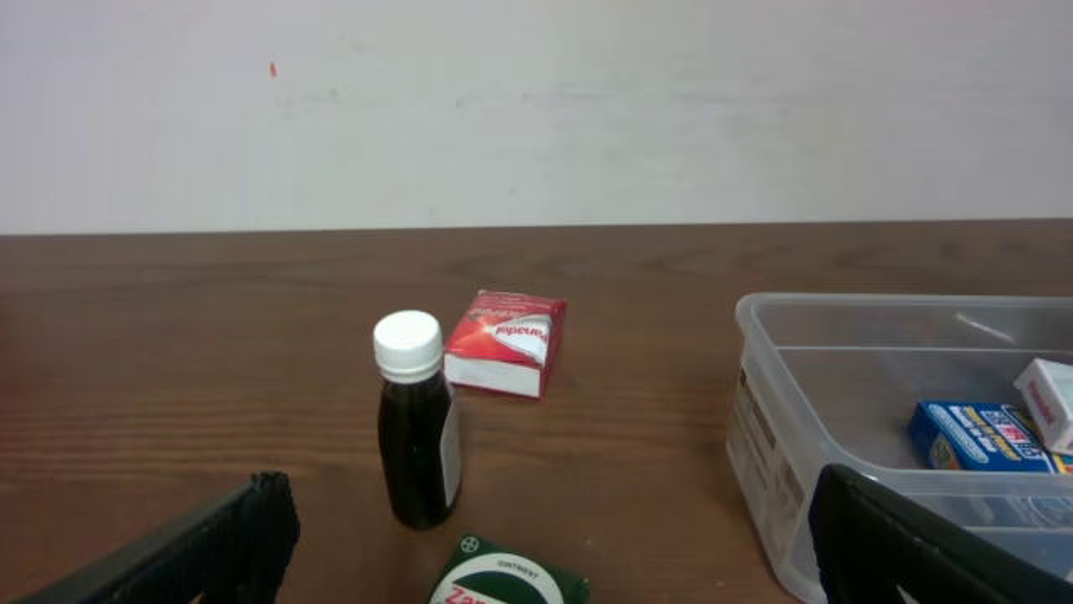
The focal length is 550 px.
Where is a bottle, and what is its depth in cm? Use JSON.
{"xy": [419, 410], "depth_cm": 24.9}
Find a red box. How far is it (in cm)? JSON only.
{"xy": [500, 346], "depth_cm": 36.6}
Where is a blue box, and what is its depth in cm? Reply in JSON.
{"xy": [966, 435], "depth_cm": 29.6}
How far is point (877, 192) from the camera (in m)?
0.627
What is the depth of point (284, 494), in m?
0.093
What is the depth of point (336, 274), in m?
0.520
